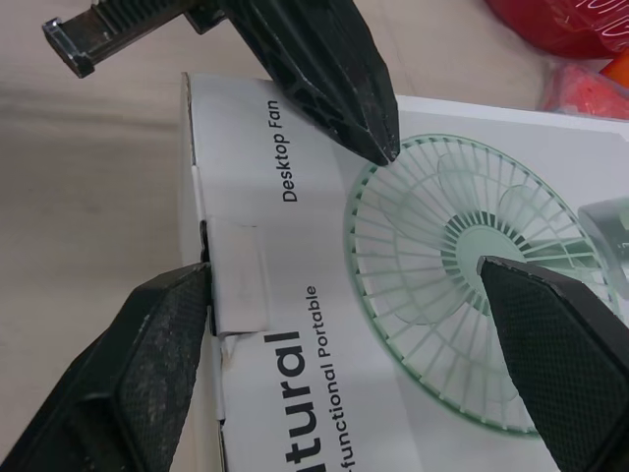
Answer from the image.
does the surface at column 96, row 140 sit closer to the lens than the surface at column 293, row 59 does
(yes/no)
no
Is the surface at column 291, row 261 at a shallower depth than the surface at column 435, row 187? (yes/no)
yes
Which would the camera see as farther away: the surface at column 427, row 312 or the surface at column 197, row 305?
surface at column 427, row 312
